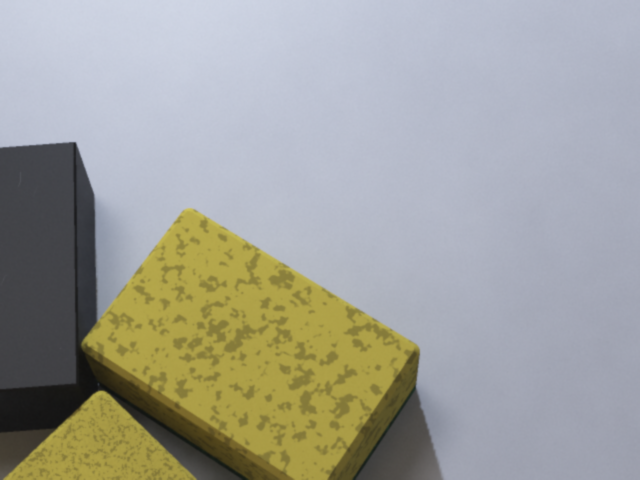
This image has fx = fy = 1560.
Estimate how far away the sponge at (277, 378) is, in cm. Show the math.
Actual size: about 10.0 cm
Endpoints: (129, 281), (378, 444)
Size in the image = sqrt((378 - 129)^2 + (444 - 281)^2) = 298 px
Depth = focal length * actual size / size in the image = 1560 * 10.0 / 298 = 52.3 cm
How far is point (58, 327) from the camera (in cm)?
50.9
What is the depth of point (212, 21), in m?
0.61
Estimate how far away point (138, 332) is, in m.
0.51
